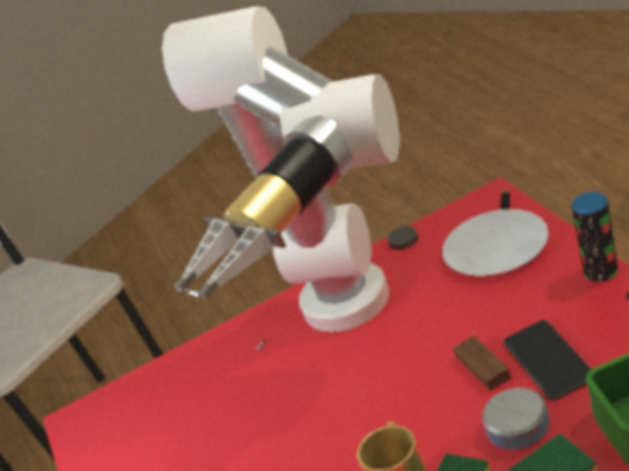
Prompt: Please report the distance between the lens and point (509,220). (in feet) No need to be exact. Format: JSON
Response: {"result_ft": 5}

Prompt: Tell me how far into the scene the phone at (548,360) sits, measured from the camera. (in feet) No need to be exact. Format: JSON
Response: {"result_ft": 4}

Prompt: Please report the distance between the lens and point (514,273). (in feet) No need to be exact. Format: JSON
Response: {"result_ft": 5}

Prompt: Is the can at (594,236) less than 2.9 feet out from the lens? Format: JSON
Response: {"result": false}

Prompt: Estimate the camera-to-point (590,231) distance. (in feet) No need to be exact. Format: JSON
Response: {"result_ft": 4}

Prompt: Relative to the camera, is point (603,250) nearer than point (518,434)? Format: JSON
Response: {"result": false}

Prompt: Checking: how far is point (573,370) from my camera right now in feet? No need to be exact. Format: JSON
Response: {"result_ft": 4}

